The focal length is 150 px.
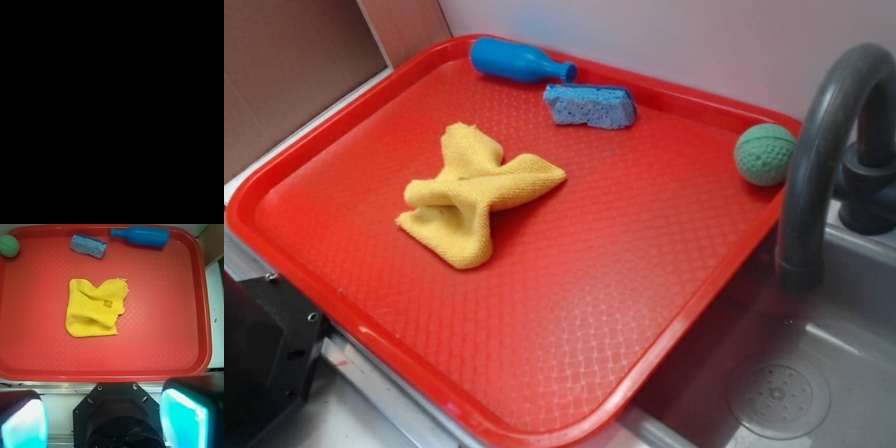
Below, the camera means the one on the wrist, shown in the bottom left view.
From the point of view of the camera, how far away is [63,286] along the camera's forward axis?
294 mm

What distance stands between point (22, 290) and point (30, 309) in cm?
4.3

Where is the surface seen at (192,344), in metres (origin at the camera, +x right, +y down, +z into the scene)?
(0.157, 0.016, 0.301)

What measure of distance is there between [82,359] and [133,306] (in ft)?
0.454

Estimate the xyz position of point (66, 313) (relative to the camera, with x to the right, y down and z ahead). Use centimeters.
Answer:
(-8.6, -4.3, 28.8)

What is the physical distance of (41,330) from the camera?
28.4 cm

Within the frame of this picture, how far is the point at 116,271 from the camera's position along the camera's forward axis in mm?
302

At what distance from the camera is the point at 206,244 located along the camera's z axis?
11.94 inches

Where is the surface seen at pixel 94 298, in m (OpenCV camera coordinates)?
(-0.031, -0.069, 0.281)

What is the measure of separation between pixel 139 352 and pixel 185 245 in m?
0.244

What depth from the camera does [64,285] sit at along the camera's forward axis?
0.965 feet

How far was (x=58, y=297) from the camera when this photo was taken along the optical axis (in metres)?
0.291

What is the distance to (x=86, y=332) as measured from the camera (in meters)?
0.282

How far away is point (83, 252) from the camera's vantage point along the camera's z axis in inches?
11.81

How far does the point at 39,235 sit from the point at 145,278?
9.27 inches

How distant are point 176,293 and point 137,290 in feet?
0.259

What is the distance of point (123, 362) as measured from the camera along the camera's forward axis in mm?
289

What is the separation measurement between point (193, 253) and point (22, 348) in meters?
0.390
